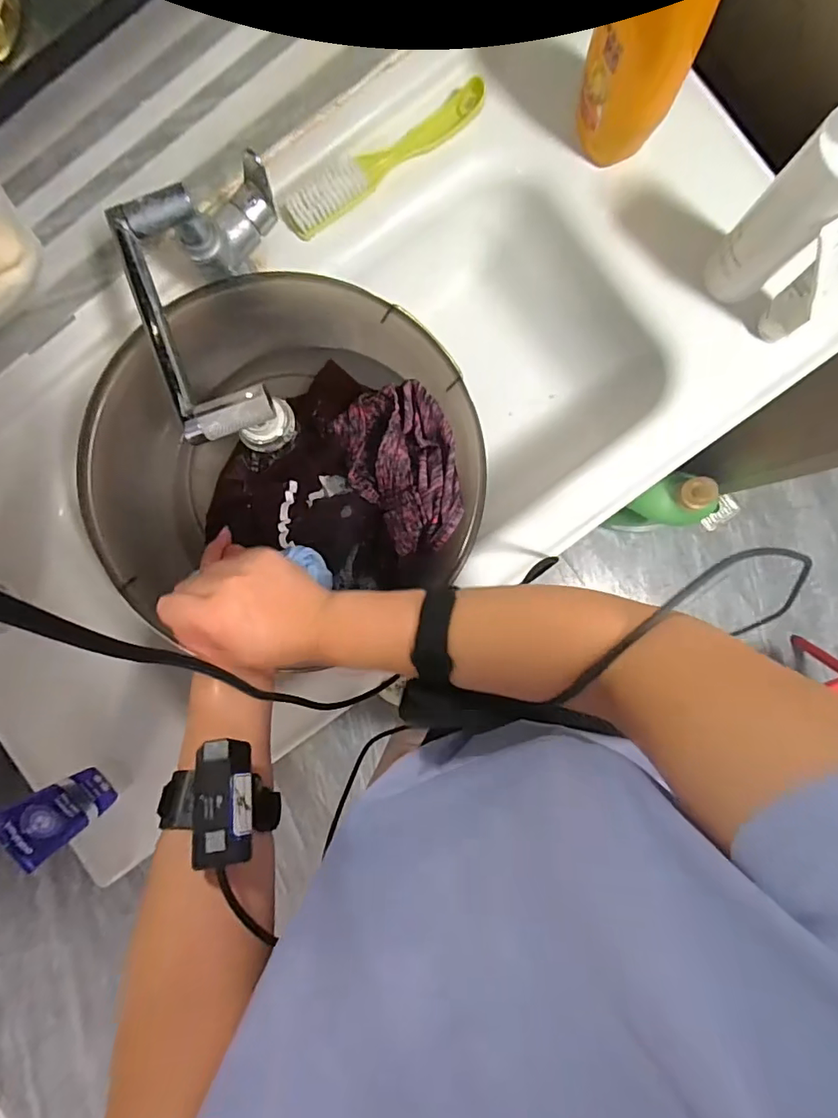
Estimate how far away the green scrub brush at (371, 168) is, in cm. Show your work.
Edge pixels: (285, 223), (484, 85)
Physical span across the view ≈ 25.1 cm
Apparent span = √((484 − 285)² + (223 − 85)²) = 242 px
Focal length ≈ 520 px
Distance = focal length × physical span ÷ apparent span = 520 × 25.1 ÷ 242 = 53.9 cm
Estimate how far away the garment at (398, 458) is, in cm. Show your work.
Edge pixels: (381, 388), (430, 552)
Physical span across the view ≈ 18.1 cm
Apparent span = √((430 − 381)² + (552 − 388)²) = 171 px
Distance = focal length × physical span ÷ apparent span = 520 × 18.1 ÷ 171 = 55.0 cm
